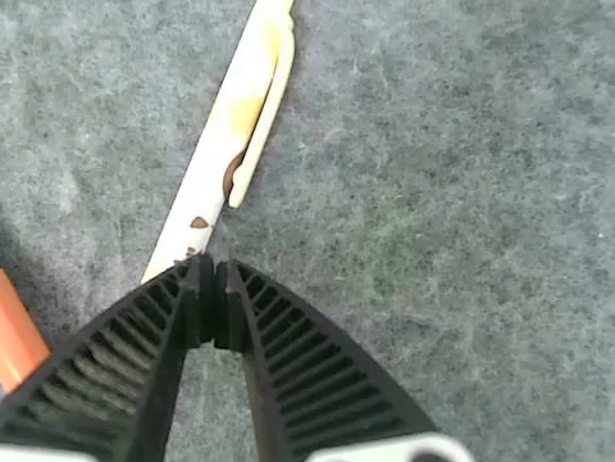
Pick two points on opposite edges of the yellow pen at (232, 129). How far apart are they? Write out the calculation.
Physical size ≈ 1.5 cm
Edges: (208, 119), (266, 143)
Apparent size = √((266 - 208)² + (143 - 119)²) = 63 px
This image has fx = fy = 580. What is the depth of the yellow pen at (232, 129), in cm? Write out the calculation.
Depth = focal length · physical size / apparent size = 580 · 1.5 / 63 = 13.8 cm
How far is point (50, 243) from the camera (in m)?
0.142
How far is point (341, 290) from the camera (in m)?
0.140
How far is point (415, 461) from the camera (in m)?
0.073
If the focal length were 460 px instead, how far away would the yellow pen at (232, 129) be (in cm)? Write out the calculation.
Depth = focal length · physical size / apparent size = 460 · 1.5 / 63 = 11.0 cm
